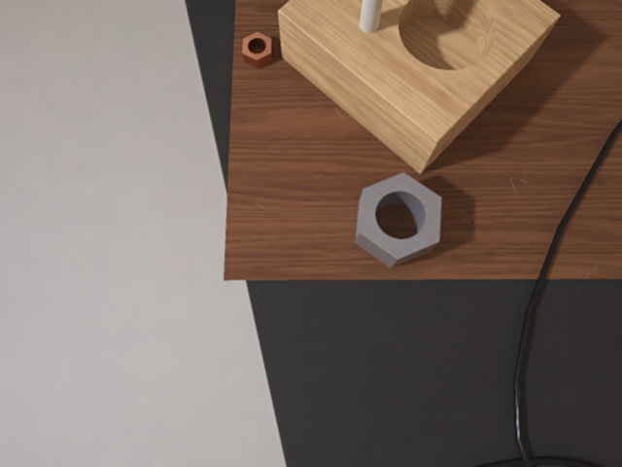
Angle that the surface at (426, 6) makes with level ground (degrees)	90
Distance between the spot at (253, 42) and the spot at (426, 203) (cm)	14
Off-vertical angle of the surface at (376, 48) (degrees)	90
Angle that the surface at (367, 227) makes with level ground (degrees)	0
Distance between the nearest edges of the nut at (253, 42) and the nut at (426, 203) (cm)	10
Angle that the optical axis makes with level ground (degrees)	74
